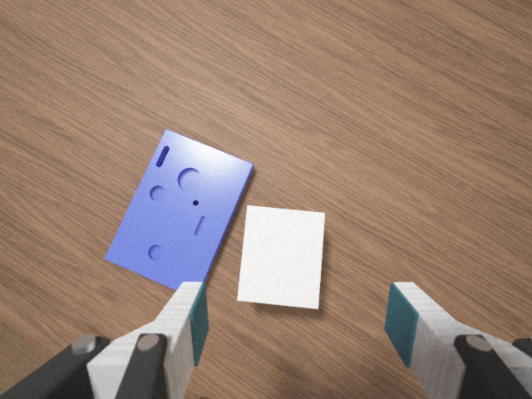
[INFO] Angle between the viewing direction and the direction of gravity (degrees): 7
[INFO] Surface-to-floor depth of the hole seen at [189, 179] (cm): 0.6
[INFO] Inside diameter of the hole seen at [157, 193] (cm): 1.6
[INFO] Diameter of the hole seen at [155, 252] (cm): 1.5
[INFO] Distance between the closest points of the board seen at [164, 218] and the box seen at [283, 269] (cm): 1.5
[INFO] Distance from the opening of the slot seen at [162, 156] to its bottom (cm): 0.9
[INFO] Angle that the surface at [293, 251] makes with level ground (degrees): 0
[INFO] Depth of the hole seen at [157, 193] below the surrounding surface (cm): 0.5
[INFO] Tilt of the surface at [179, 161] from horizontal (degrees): 0
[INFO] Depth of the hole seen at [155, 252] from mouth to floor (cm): 0.5
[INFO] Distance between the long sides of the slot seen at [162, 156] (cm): 0.6
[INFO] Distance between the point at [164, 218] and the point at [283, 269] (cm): 13.0
